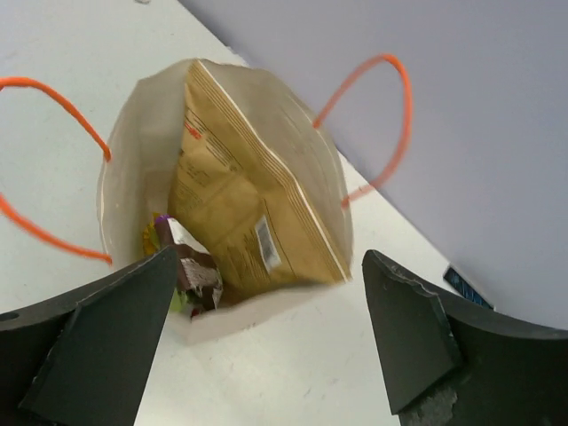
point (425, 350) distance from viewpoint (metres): 0.086
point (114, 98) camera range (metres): 0.531
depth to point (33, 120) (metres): 0.486
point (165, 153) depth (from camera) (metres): 0.359
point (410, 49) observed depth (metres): 0.415
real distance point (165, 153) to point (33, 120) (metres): 0.274
